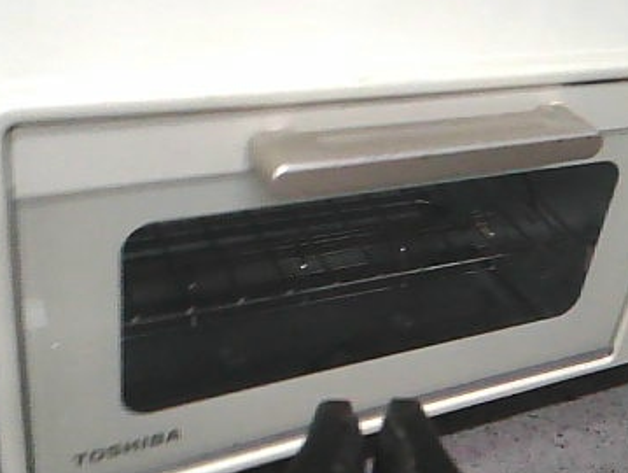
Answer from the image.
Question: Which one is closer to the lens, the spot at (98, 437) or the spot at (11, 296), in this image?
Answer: the spot at (11, 296)

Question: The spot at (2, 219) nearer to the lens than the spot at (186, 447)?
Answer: yes

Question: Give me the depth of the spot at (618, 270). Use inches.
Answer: around 16.4 inches

